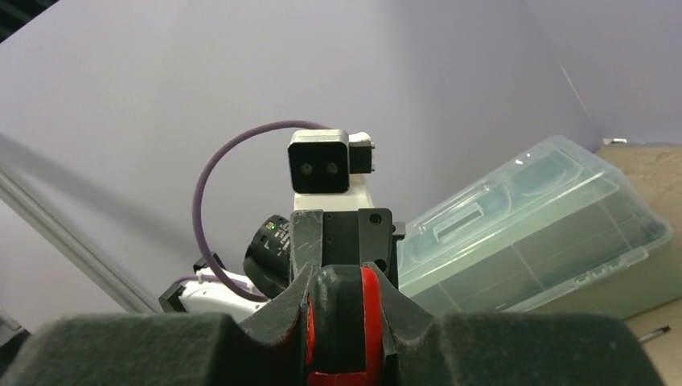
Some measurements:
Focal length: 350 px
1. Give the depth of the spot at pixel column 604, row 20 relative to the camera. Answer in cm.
64.7 centimeters
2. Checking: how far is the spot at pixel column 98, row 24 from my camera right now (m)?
0.635 meters
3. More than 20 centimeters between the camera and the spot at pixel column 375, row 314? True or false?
False
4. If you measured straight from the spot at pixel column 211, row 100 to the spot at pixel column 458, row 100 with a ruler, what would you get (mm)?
524 millimeters
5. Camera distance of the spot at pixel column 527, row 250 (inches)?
17.5 inches
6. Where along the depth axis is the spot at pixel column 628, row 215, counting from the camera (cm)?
40.6 centimeters
